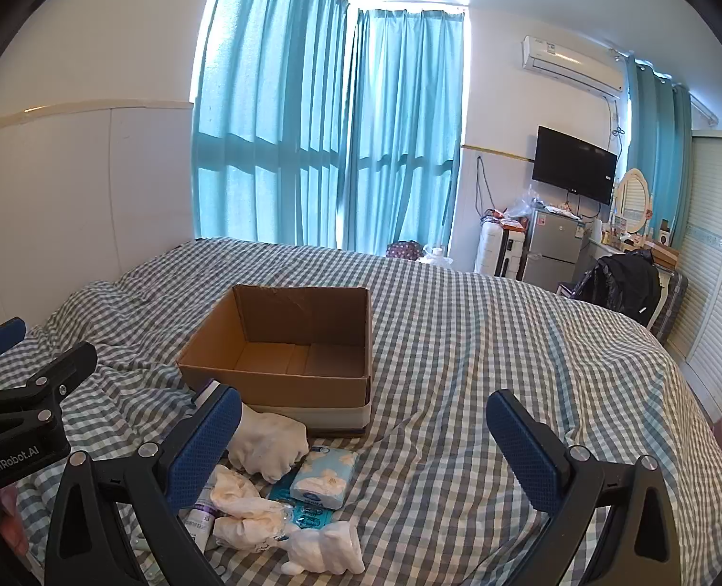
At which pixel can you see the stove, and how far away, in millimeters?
There isn't a stove in this view.

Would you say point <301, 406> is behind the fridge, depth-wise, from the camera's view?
No.

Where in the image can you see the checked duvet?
<485, 375>

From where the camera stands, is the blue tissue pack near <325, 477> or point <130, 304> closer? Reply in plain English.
Closer: the blue tissue pack near <325, 477>

